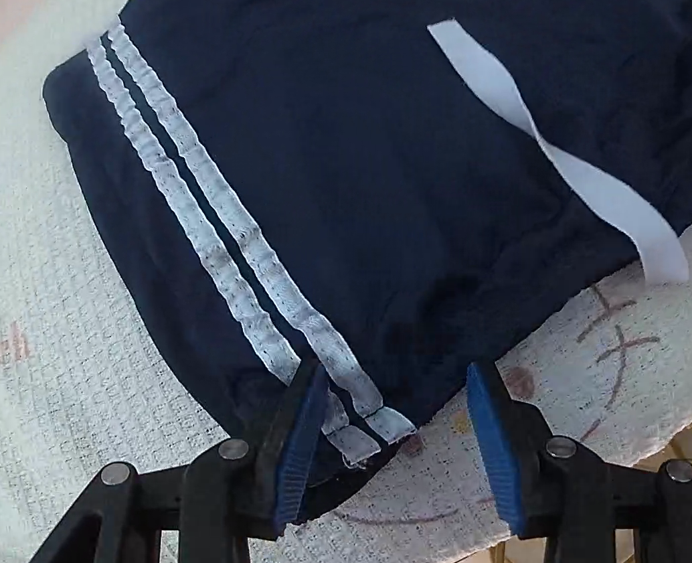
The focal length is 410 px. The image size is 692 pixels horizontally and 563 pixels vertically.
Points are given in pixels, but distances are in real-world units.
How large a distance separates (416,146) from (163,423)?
13.6cm

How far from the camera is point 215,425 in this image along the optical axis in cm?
13.5

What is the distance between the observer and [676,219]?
0.111 meters

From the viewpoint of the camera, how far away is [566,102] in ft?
0.418

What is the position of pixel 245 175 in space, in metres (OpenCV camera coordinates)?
(-0.035, -0.036, 0.137)

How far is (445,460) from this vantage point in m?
0.122

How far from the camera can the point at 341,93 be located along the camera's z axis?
5.52 inches

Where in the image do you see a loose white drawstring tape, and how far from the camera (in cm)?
(549, 148), 12.4 cm

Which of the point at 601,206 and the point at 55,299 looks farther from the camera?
the point at 55,299

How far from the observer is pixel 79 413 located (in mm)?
149

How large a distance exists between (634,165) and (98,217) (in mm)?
209

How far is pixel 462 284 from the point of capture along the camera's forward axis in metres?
0.124

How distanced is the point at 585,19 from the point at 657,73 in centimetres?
4.1

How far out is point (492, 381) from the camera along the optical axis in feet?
0.322

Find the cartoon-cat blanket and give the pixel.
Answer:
(2, 355)

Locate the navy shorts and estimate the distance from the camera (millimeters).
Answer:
(403, 120), 135 millimeters

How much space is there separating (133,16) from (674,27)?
0.274 m

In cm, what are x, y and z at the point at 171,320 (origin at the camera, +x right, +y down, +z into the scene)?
(-6.1, 1.4, 13.4)
